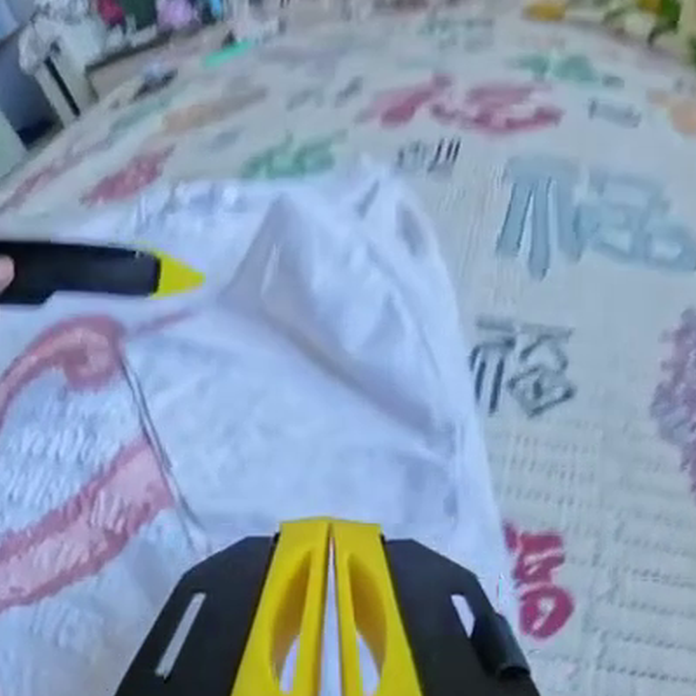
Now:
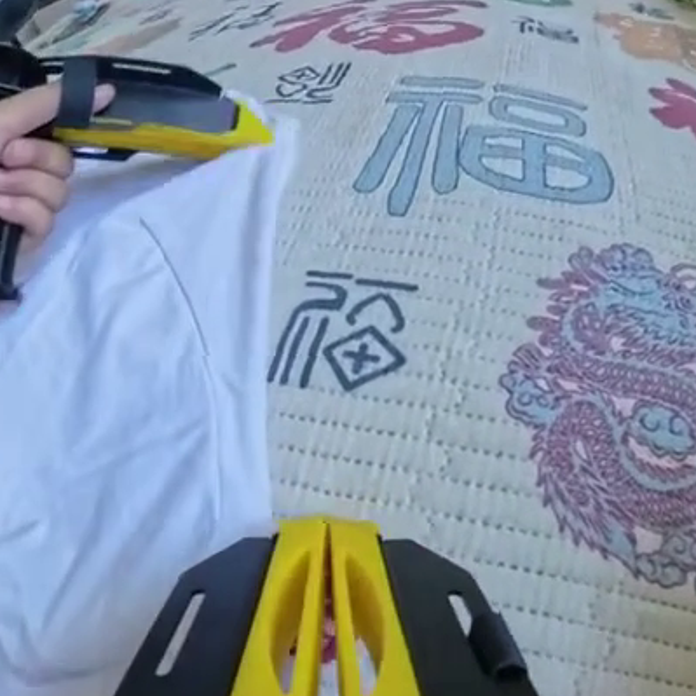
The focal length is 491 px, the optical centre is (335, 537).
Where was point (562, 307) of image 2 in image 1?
[683, 355]
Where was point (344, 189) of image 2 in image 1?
[489, 252]
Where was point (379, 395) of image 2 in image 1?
[559, 419]
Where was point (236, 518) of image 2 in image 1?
[451, 519]
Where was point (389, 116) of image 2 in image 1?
[509, 191]
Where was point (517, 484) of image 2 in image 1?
[676, 490]
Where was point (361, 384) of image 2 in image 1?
[543, 411]
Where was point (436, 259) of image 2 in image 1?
[579, 314]
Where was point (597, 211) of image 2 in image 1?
[692, 278]
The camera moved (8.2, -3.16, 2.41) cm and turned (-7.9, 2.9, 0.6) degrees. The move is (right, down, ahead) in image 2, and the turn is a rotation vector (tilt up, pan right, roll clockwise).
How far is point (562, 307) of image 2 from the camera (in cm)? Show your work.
Match in image 1: (683, 355)
Lens distortion: too large to triangulate
Depth by eye ~ 19.8 cm
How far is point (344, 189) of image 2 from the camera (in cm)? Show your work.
Match in image 1: (489, 252)
Lens distortion: too large to triangulate
Depth by eye ~ 23.9 cm
